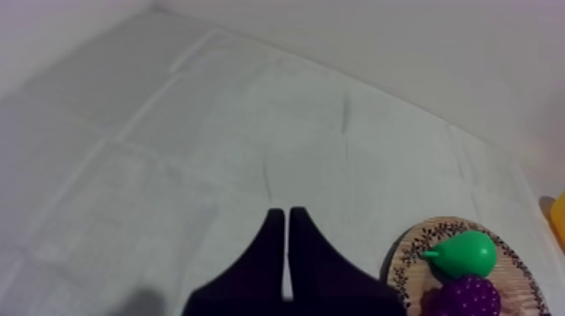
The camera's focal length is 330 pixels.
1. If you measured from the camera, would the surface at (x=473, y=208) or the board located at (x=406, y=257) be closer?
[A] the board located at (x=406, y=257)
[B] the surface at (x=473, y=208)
[A] the board located at (x=406, y=257)
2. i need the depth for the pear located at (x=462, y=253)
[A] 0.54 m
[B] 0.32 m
[B] 0.32 m
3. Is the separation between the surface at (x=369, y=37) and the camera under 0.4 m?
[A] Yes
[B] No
[B] No
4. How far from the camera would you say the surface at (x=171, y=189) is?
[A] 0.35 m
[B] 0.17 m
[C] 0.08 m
[A] 0.35 m
